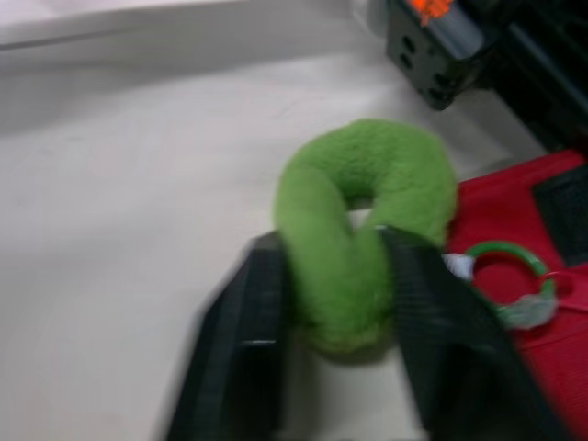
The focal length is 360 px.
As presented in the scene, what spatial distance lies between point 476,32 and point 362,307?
0.08 meters

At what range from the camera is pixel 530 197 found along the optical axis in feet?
0.35

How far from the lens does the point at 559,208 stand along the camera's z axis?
0.327 feet

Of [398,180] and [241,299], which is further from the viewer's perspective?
[398,180]

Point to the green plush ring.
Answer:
(404, 175)

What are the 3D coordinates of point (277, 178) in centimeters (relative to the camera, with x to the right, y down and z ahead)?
(-0.6, -1.4, 12.4)

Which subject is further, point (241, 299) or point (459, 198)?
point (459, 198)

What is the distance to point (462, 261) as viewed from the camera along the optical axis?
0.321 feet

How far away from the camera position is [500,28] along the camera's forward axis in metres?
0.10

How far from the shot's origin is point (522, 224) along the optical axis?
0.10m

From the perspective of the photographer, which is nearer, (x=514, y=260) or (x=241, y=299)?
(x=241, y=299)

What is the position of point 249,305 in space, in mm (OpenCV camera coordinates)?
(-9, 16, 68)

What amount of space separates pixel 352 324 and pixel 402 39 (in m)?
0.09

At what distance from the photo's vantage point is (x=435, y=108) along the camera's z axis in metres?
0.12

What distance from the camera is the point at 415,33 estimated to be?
0.11 metres

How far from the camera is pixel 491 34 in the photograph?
0.319 feet

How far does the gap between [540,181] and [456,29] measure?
0.05m
